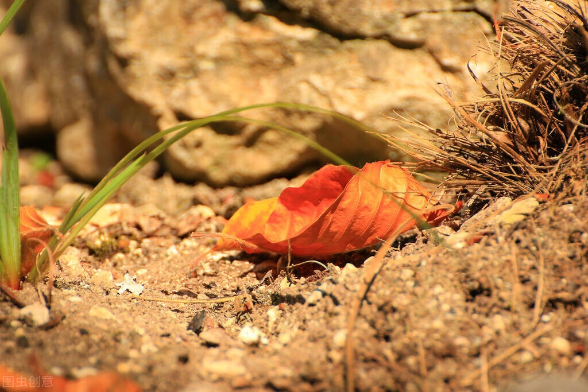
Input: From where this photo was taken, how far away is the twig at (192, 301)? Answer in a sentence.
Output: From where the picture was taken, the twig at (192, 301) is about 20.2 centimetres away.
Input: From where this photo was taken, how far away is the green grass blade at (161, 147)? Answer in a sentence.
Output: From where the picture was taken, the green grass blade at (161, 147) is about 19.2 centimetres away.
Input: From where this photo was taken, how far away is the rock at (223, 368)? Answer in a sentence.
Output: From where the picture was taken, the rock at (223, 368) is about 16.0 centimetres away.
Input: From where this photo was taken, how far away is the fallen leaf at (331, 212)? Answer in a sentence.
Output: From where the picture was taken, the fallen leaf at (331, 212) is about 20.3 centimetres away.
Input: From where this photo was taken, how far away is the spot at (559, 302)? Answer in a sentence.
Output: From where the picture was taken, the spot at (559, 302) is about 16.2 centimetres away.
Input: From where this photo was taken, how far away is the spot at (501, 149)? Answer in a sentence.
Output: From where the picture was taken, the spot at (501, 149) is about 20.6 centimetres away.
